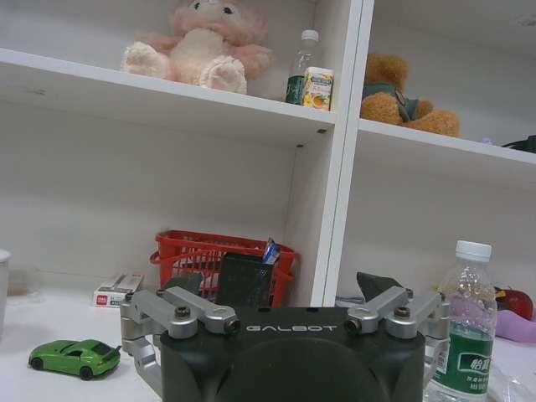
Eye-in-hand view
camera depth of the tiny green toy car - 31 cm
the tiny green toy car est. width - 3 cm
